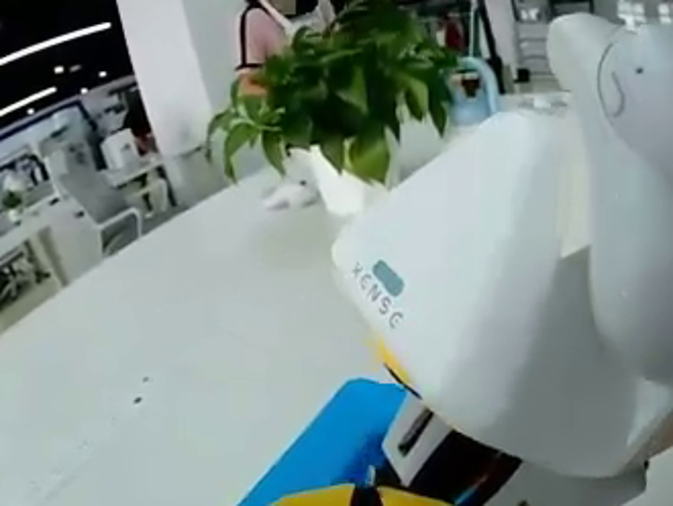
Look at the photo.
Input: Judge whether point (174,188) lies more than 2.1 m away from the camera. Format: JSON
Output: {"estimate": true}
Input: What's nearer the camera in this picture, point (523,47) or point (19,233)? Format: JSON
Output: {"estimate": "point (19,233)"}
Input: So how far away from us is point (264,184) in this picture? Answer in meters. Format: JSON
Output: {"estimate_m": 1.06}
